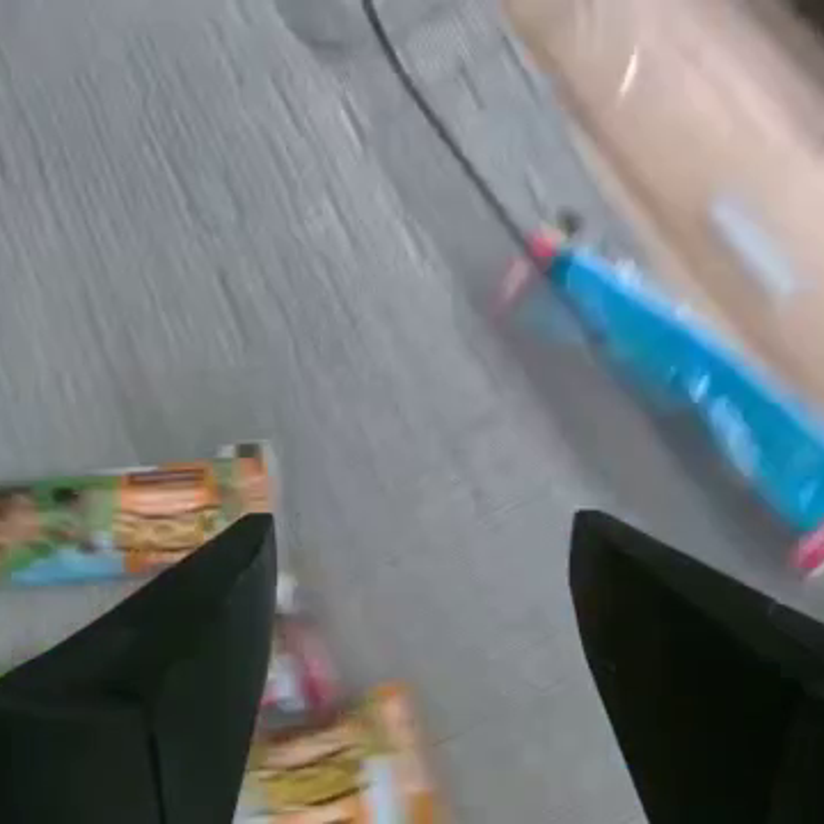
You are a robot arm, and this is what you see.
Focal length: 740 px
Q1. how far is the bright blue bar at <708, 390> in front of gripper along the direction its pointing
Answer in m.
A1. 0.121 metres

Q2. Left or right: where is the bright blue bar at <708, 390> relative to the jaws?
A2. right

